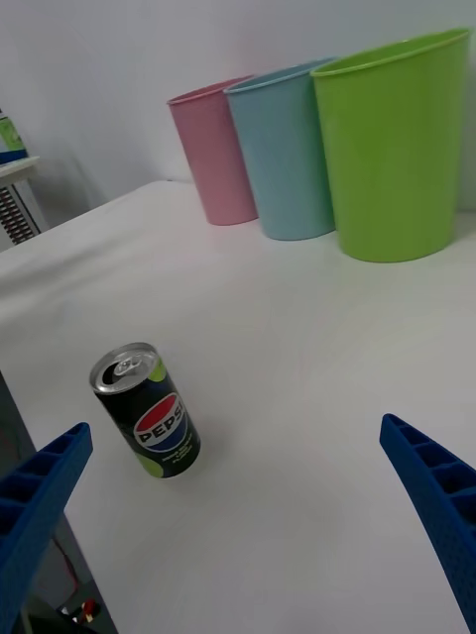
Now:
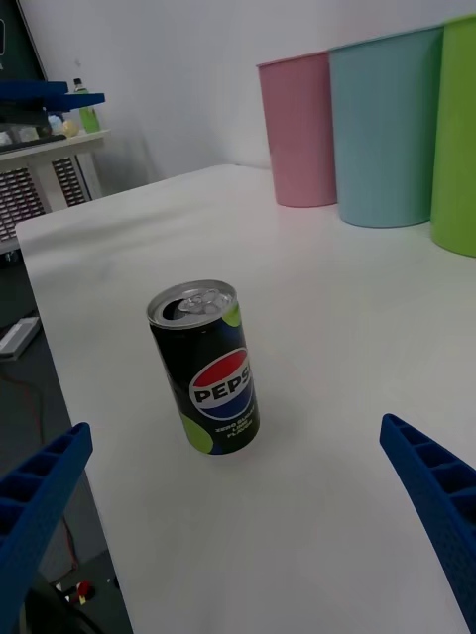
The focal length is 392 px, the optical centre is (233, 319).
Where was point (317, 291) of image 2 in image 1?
[244, 313]
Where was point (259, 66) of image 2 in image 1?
[169, 104]
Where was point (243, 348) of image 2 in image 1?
[172, 393]
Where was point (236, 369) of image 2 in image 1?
[169, 411]
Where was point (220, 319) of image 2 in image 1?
[146, 379]
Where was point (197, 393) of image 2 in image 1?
[141, 436]
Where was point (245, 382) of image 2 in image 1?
[179, 419]
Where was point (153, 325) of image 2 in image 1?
[95, 392]
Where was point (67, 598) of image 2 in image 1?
[75, 619]
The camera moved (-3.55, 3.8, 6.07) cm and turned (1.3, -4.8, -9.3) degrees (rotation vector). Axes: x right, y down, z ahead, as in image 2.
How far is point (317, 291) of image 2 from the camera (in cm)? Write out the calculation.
In image 1: (244, 313)
Lens distortion: small
Without the rotation = (244, 313) rotated by (-1.3, 4.8, 9.3) degrees = (277, 326)
Disparity in x = 277 − 317 = -40 px
Pixels from centre = 277 − 233 = 44 px
Depth = (focal length × move right − pixels from centre × move ahead) ÷ disparity = (392 × (-3.55) − 44 × 6.07) ÷ (-40) = (-1391.6 − 267.08) ÷ (-40) = -1658.68 ÷ (-40) = 41.5 cm
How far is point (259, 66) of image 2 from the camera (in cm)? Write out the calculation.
In image 1: (169, 104)
Lens distortion: small
Without the rotation = (169, 104) rotated by (-1.3, 4.8, 9.3) degrees = (237, 112)
Disparity in y = 112 − 66 = 46 px
Pixels from centre = 112 − 319 = -207 px
Depth = (focal length × move down − pixels from centre × move ahead) ÷ disparity = (392 × 3.8 − (-207) × 6.07) ÷ 46 = (1489.6 − (-1256.49)) ÷ 46 = 2746.09 ÷ 46 = 59.7 cm
